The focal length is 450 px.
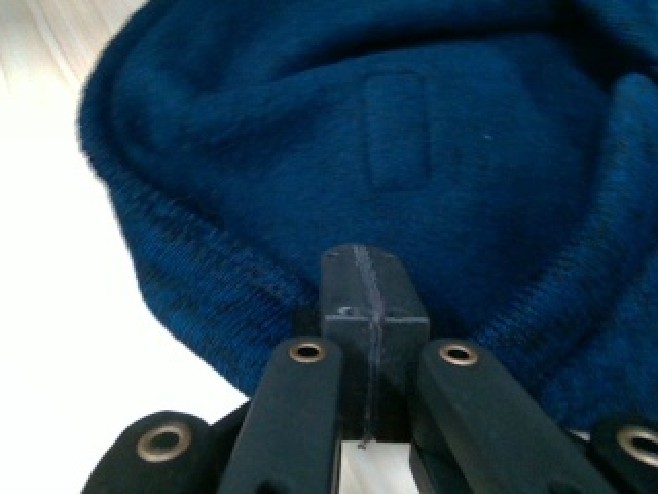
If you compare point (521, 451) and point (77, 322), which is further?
point (77, 322)

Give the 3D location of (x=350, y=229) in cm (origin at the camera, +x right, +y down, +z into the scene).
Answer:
(0.5, -0.4, 11.4)

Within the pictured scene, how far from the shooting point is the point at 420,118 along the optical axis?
0.430 feet

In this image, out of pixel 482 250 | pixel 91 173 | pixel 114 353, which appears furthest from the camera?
pixel 91 173

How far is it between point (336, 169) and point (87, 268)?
8.5cm

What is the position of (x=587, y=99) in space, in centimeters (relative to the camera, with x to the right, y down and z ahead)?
(7.8, -4.5, 13.7)

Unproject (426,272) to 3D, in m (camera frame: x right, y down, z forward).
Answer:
(0.022, 0.006, 0.103)

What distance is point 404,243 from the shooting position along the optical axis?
0.356ft

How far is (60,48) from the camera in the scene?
0.18 meters

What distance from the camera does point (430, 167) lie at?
0.12 m

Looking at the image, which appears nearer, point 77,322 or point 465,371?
point 465,371

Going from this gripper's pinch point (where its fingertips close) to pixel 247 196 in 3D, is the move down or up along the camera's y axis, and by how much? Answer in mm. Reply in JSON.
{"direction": "up", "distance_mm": 21}

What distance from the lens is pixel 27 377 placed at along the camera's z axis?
0.13m

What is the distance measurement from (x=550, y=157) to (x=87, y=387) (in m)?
0.14

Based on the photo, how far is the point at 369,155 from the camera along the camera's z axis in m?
0.12

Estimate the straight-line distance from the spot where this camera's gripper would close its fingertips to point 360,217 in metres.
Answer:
0.01

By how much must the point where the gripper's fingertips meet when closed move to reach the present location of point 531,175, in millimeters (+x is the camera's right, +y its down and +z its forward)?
(48, -25, 4)

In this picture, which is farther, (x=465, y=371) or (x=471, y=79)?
(x=471, y=79)

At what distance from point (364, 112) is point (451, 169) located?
0.03 m

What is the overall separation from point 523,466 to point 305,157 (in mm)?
101

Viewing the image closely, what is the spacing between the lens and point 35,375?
0.415 feet

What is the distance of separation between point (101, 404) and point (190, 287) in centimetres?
5.0

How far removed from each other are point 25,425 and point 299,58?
5.60 inches

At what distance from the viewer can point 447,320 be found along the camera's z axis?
0.10 metres

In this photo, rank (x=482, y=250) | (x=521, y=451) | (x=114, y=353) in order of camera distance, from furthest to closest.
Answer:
(x=114, y=353) > (x=482, y=250) > (x=521, y=451)

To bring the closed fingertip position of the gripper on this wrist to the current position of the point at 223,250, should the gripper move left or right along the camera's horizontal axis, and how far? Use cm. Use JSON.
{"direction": "left", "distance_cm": 3.0}

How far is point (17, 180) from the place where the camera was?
156 millimetres
